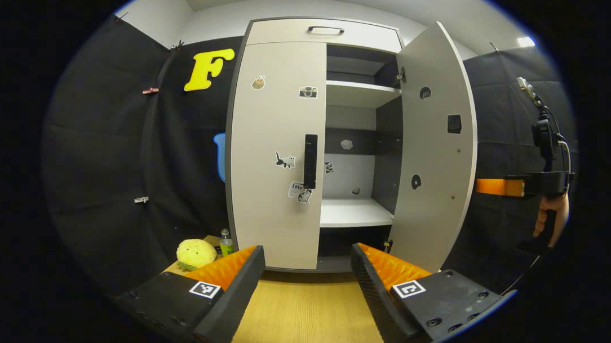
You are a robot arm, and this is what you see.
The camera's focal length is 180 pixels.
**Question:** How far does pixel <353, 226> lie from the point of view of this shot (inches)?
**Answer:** approximately 20.5 inches

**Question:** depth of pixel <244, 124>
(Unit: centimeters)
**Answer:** approximately 45.4 centimeters

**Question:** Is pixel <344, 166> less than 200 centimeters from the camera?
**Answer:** yes

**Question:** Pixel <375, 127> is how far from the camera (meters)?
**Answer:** approximately 0.733 meters

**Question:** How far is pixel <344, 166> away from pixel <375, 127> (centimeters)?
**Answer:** approximately 24.8 centimeters

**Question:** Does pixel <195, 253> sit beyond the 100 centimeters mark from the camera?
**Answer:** no

